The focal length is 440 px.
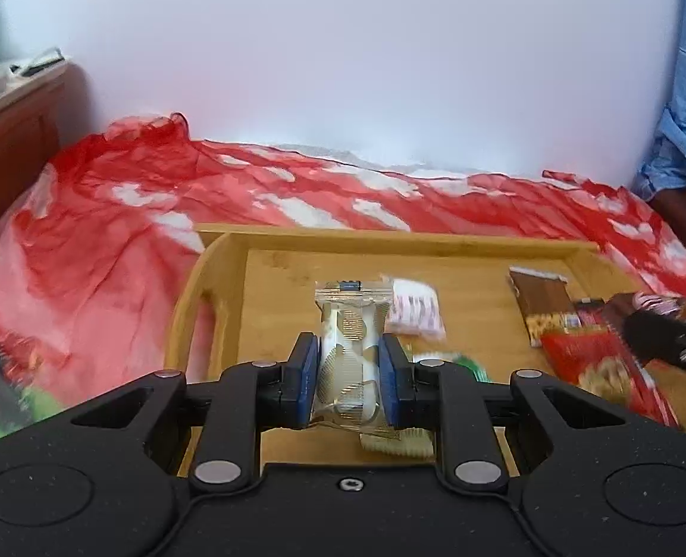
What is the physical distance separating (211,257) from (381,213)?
0.666 ft

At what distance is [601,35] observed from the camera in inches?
20.06

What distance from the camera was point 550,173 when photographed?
0.648 meters

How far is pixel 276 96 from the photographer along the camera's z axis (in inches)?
22.47

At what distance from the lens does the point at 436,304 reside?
303 millimetres

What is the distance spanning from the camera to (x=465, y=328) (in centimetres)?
31.1

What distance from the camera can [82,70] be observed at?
51.4 cm

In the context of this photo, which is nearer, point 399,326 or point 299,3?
point 399,326

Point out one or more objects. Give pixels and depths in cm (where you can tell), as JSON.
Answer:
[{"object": "pink-white packet", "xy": [416, 314], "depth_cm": 29.2}, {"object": "small clear-and-gold snack packet", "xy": [351, 337]}, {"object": "brown bar", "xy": [541, 299], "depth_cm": 32.3}, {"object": "wooden tray", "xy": [229, 242], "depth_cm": 33.1}]

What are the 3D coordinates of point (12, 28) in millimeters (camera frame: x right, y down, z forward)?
(-508, -361, 449)

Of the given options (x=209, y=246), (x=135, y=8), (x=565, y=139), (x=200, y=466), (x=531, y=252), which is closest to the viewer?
(x=200, y=466)

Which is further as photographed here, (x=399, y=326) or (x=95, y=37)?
(x=95, y=37)

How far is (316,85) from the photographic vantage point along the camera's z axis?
1.849 feet

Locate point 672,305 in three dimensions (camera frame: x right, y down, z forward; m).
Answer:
(0.154, 0.017, 0.167)

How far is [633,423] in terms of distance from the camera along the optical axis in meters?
0.067

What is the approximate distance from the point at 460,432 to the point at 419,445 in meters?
0.166

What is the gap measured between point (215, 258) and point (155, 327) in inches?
2.53

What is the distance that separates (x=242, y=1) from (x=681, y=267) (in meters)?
0.672
